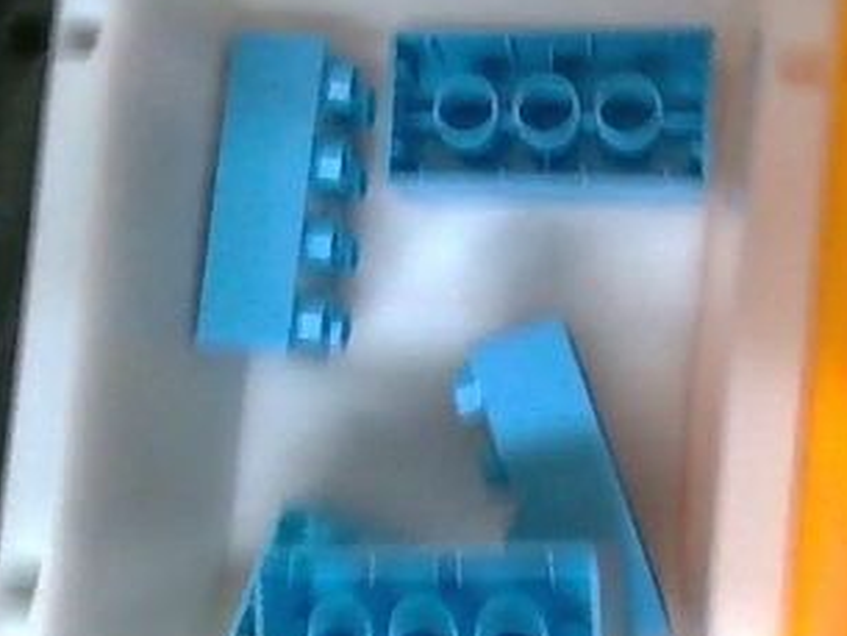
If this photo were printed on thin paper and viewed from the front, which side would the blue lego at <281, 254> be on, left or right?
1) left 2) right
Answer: 1
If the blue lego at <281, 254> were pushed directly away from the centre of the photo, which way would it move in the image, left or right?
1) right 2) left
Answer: 2
